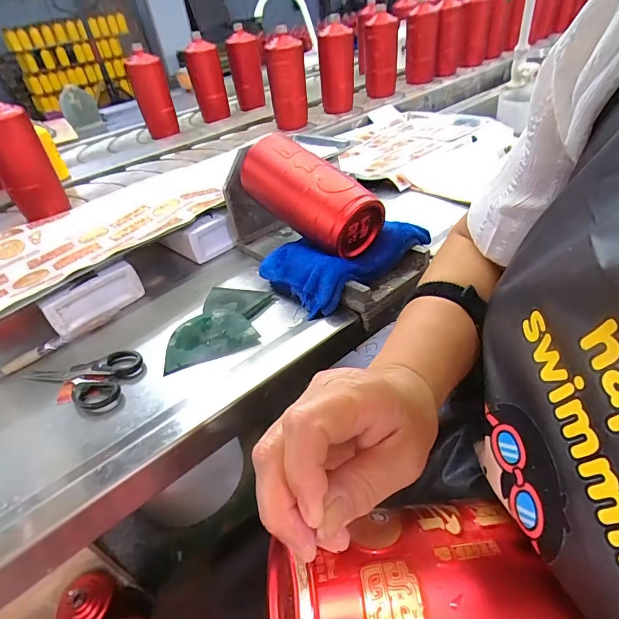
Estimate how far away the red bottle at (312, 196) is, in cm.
45.7
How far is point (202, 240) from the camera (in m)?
0.551
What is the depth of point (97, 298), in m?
0.468
